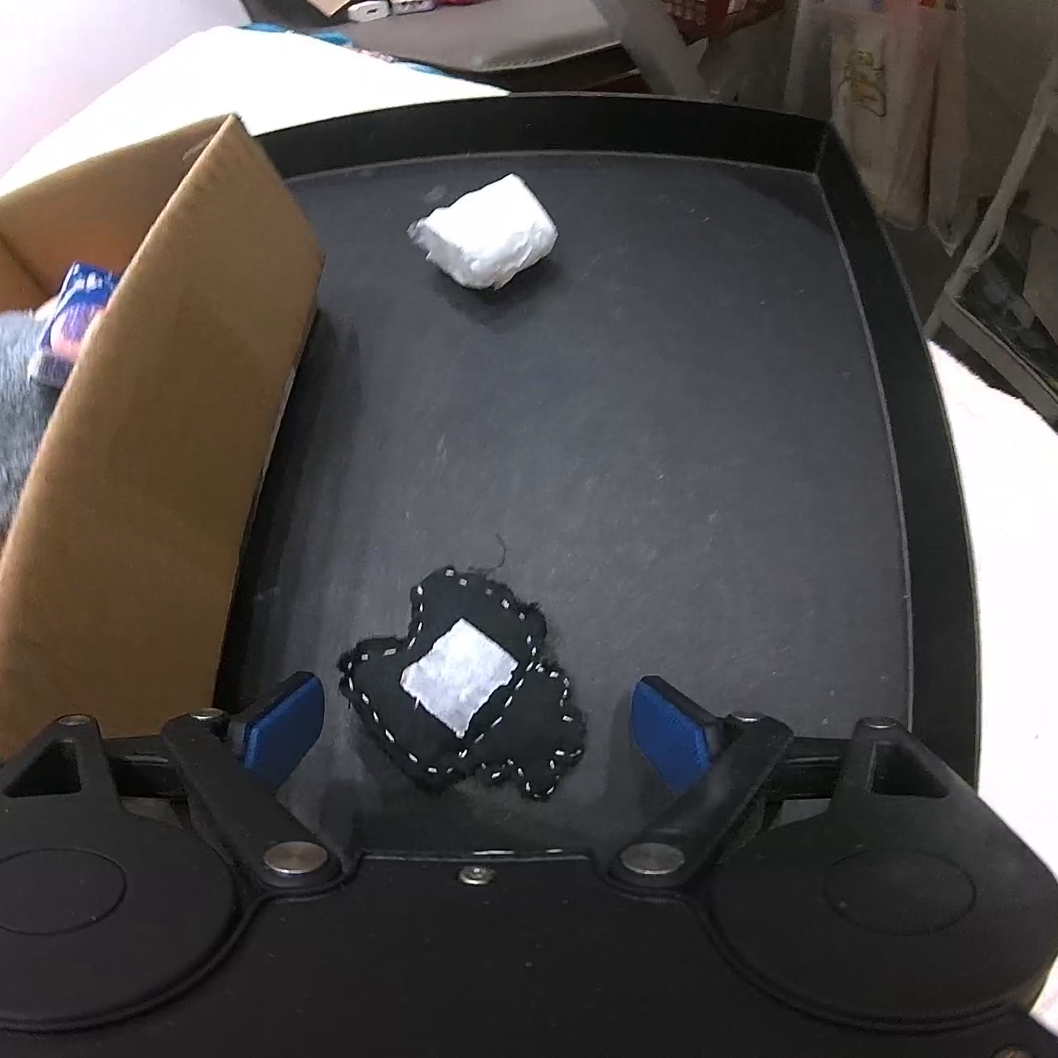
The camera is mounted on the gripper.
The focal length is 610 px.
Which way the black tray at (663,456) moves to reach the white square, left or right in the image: left.
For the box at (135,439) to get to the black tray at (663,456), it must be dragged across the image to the right.
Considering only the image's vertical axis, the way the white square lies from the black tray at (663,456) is down.
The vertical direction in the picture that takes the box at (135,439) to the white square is down.
